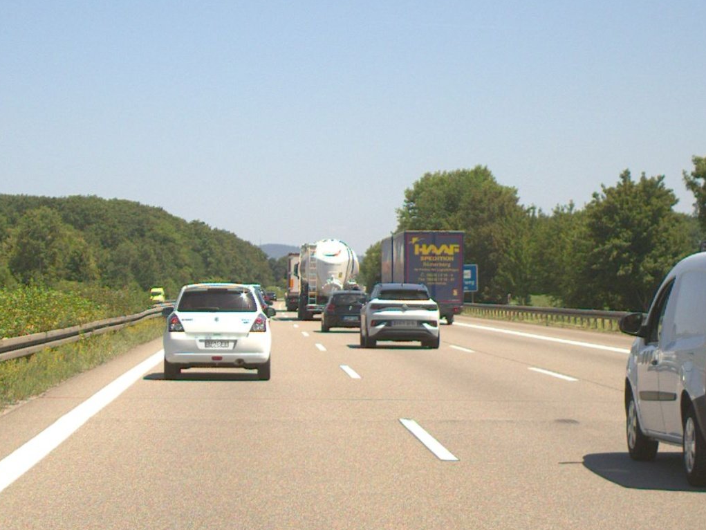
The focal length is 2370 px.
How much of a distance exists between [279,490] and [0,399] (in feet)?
37.4

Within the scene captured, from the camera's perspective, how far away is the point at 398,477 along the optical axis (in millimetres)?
18800

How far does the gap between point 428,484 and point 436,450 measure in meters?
3.73

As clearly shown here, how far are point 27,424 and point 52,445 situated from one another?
11.8 feet

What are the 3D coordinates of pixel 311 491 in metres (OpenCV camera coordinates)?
(-0.31, 1.67, 17.55)

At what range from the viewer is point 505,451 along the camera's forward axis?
21740 millimetres

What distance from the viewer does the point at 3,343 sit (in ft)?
98.3

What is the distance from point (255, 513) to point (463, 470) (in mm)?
4202

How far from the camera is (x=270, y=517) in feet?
51.4

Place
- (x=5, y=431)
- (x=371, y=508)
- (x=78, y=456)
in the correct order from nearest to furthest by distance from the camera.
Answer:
(x=371, y=508), (x=78, y=456), (x=5, y=431)

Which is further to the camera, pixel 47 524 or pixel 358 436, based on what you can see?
pixel 358 436

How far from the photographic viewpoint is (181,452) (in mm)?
21324

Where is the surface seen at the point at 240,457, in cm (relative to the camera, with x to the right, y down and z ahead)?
(-99, 169, 2097)

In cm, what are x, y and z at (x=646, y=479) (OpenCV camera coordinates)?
(233, 169, 1887)

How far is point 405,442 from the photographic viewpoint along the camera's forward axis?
23.2 m

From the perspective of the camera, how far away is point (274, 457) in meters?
21.1

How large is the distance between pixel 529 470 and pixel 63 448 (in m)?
4.63

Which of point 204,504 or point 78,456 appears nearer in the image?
point 204,504

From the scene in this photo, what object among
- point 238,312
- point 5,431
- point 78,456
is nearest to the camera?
point 78,456

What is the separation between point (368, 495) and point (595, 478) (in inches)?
101

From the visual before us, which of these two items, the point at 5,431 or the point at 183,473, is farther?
the point at 5,431

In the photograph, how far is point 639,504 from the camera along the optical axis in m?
16.7

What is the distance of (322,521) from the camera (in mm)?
15357
